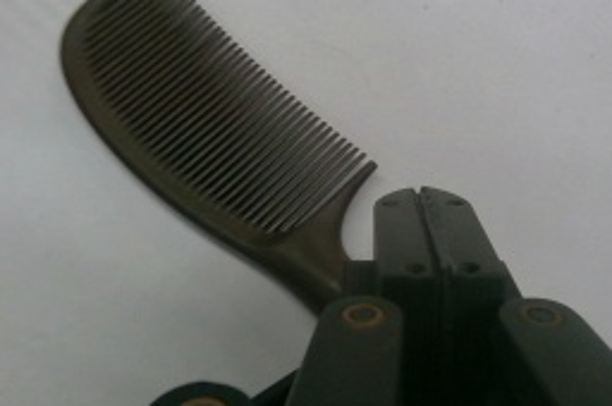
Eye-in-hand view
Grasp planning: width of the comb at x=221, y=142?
Roughly 5.0 centimetres.
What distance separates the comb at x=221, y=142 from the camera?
Looks like 16.0 centimetres.
